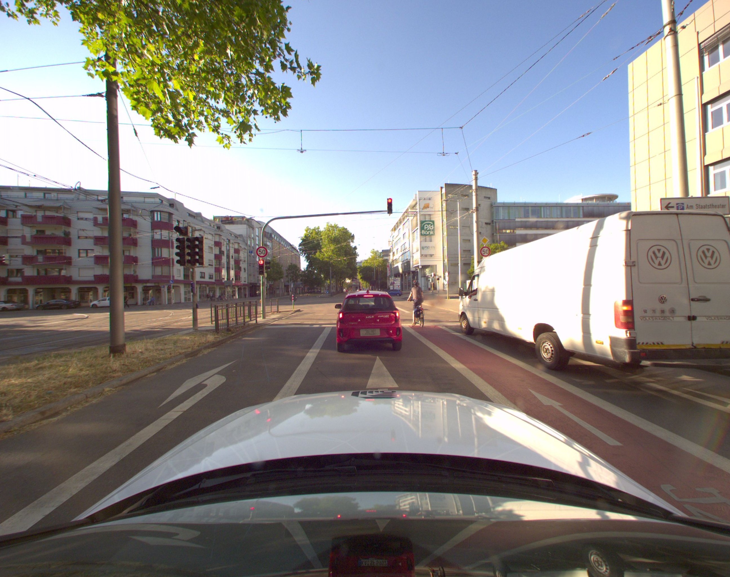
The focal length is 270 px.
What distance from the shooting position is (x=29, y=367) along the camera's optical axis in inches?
204

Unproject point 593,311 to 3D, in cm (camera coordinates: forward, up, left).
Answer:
(416, -36, -340)

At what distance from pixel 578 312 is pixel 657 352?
1.00 meters

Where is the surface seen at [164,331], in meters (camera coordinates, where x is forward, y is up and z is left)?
(11.30, -1.83, 8.53)

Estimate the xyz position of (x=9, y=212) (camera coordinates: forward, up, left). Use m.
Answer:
(40.48, 10.85, 53.38)

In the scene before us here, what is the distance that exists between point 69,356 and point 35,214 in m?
54.5

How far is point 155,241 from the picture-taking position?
41719mm

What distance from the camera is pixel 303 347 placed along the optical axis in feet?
24.0

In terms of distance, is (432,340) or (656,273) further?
(432,340)

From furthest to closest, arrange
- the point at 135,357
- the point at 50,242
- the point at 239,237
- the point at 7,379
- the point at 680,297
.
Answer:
the point at 239,237 → the point at 50,242 → the point at 135,357 → the point at 7,379 → the point at 680,297

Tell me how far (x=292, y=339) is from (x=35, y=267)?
55448 mm

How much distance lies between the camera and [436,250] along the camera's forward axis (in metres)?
68.2

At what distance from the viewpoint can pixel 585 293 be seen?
14.2 feet

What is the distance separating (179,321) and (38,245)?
42511 millimetres

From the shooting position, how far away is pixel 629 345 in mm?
3649

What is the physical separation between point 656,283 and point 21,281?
2522 inches

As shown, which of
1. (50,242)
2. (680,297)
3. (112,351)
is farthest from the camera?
(50,242)

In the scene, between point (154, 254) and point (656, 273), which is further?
point (154, 254)

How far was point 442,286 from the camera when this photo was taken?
68172 millimetres

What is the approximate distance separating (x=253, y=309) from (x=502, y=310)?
32.1 feet

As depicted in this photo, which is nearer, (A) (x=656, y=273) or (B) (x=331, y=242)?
(A) (x=656, y=273)

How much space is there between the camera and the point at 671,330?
3.80 meters

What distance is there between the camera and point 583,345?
438 cm
